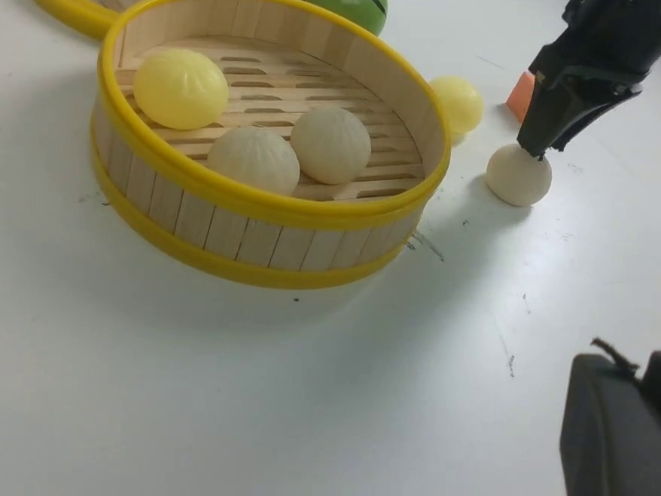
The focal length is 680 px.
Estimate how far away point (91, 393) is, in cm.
31.6
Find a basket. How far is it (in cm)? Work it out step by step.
Position in the image: (309, 240)
Opposite edges: (99, 94), (436, 187)
Span in pixels = sqrt((436 - 99)^2 + (187 - 94)^2) = 350 px
Physical span ≈ 19.4 cm
Depth = focal length * physical span / span in pixels = 680 * 19.4 / 350 = 37.7 cm
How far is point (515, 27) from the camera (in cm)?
77.3
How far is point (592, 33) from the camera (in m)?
0.435
